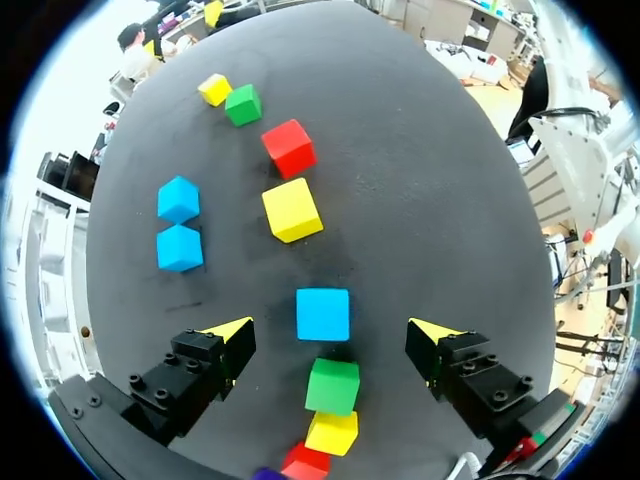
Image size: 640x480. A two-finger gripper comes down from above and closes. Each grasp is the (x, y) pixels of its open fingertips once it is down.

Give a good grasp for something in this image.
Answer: [[297, 374], [370, 385]]

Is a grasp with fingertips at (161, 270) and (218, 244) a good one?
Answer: Yes

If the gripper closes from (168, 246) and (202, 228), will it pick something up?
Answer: Yes

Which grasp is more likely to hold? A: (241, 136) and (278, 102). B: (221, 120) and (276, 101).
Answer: B

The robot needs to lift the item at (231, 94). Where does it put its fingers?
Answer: [[225, 118], [269, 100]]

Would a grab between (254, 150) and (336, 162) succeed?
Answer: Yes

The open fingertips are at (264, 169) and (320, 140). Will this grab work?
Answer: Yes

